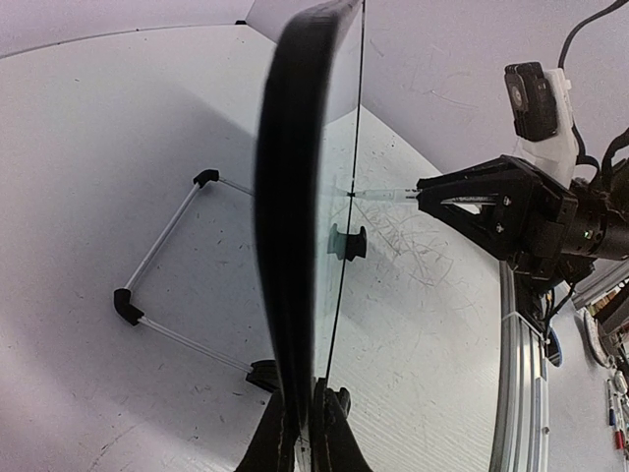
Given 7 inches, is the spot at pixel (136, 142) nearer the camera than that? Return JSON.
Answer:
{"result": false}
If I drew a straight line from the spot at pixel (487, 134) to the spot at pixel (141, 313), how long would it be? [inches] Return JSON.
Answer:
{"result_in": 26.2}
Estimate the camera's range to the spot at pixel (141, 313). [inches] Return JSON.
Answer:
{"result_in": 7.5}
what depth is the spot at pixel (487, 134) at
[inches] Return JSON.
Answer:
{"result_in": 23.2}
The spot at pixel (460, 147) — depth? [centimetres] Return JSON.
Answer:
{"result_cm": 62.9}
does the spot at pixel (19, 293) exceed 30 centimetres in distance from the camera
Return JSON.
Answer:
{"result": false}
